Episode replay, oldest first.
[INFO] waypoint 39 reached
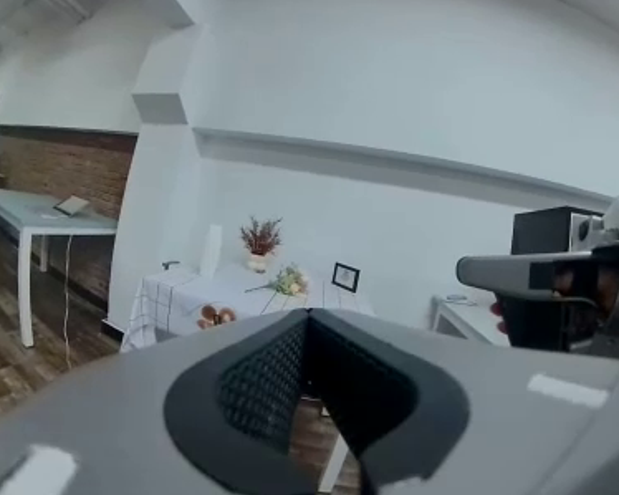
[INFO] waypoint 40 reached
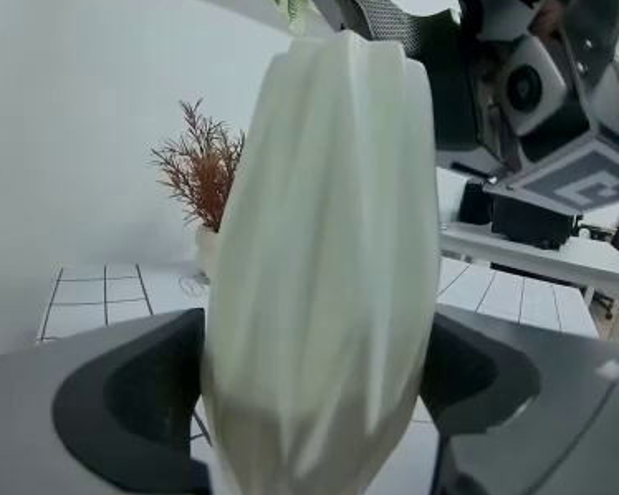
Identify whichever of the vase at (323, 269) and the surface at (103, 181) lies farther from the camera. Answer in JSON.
{"estimate": "surface at (103, 181)"}
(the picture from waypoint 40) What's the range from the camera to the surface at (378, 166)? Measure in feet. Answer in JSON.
{"estimate_ft": 0.2}
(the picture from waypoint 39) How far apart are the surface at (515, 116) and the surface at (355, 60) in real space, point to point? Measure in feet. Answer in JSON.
{"estimate_ft": 3.3}
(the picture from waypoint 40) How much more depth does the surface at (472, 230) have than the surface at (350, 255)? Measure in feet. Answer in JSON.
{"estimate_ft": 3.6}
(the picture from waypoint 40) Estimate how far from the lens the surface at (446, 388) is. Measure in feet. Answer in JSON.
{"estimate_ft": 0.3}
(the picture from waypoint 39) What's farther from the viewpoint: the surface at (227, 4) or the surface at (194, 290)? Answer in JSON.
{"estimate": "surface at (227, 4)"}
